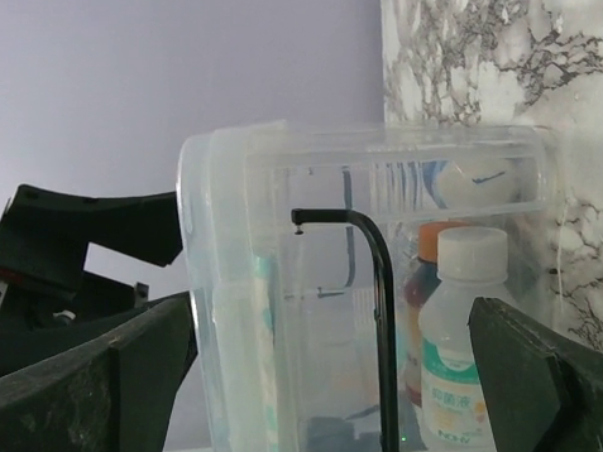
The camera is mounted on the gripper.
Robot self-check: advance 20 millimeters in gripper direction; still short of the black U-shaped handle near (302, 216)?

yes

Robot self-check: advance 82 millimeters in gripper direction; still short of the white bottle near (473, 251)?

no

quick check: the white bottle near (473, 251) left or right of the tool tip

For the white bottle near (473, 251), it's right.

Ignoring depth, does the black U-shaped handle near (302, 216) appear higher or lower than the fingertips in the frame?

In the frame, the black U-shaped handle near (302, 216) appears higher than the fingertips.

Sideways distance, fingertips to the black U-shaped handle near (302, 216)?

0.4 inches to the left to line up with the black U-shaped handle near (302, 216).

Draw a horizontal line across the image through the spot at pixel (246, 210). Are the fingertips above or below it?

The fingertips appear below the spot at pixel (246, 210) in the image.

